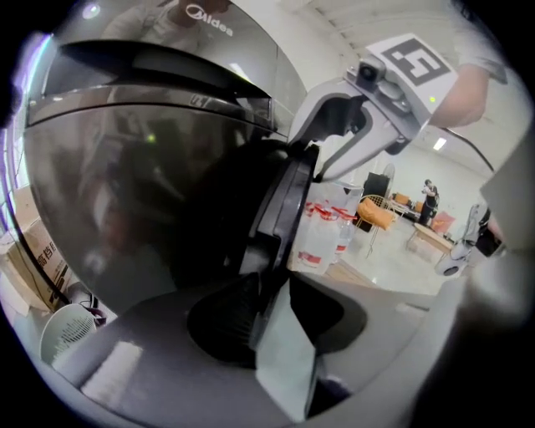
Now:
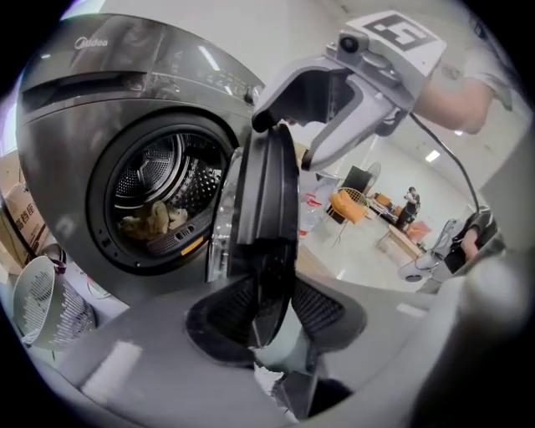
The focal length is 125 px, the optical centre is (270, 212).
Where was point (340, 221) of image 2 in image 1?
[367, 230]
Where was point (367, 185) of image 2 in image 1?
[387, 189]
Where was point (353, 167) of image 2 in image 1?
[370, 174]
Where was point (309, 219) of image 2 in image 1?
[346, 233]
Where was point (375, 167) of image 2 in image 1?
[389, 168]
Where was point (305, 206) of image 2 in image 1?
[340, 221]
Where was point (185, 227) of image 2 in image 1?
hidden
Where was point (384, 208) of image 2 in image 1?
[405, 207]
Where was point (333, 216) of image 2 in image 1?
[359, 225]
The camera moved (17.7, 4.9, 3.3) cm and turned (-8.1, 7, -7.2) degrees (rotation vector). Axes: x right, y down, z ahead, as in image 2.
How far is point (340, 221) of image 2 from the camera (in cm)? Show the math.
Same point in image 1: (367, 230)
Lens distortion: too large to triangulate
Estimated depth ~ 208.4 cm
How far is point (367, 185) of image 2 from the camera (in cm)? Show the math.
Same point in image 1: (387, 189)
Lens distortion: too large to triangulate
Estimated depth ~ 172.5 cm
